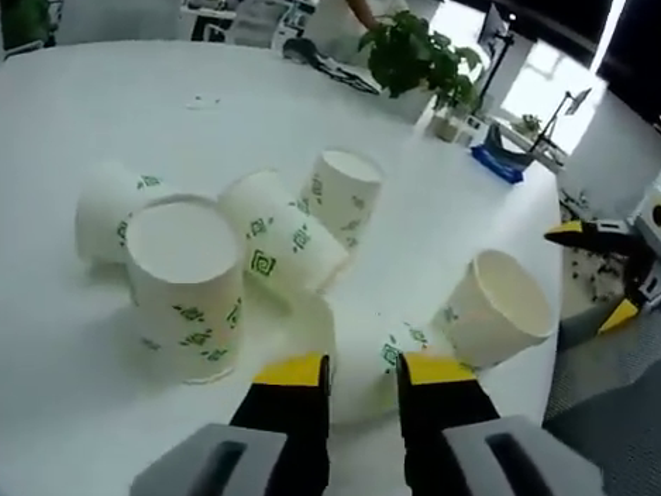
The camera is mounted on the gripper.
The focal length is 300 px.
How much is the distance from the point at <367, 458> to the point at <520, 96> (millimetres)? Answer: 5934mm
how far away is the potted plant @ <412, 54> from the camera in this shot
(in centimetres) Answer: 61.3cm
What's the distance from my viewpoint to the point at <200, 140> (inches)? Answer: 13.0in
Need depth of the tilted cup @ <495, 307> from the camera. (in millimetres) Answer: 140mm
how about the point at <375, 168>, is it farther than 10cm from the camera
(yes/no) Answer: yes
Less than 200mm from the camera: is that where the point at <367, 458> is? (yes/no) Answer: yes
